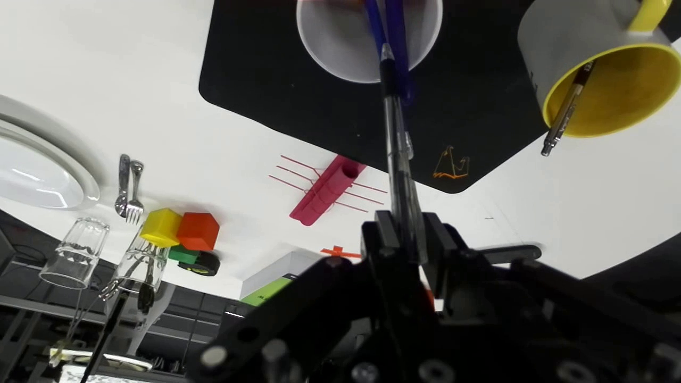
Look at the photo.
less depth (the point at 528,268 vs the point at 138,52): point at 528,268
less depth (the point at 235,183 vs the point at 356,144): point at 356,144
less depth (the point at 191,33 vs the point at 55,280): point at 191,33
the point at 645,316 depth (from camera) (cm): 10.1
